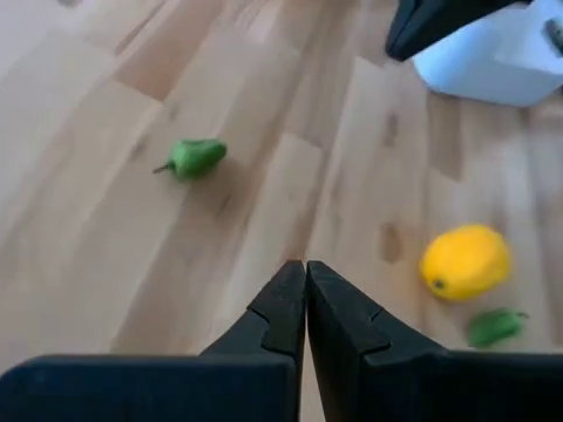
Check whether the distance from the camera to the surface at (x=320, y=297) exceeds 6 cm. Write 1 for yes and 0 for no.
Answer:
1
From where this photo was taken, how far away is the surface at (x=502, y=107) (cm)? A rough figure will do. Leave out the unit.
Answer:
45
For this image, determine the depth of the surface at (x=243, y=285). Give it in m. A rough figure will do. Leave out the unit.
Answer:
0.23
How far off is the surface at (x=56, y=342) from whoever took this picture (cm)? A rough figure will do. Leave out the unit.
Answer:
18
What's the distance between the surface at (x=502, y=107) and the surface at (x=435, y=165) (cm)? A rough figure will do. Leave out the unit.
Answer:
17
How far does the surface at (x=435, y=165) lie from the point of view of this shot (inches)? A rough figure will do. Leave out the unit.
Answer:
14
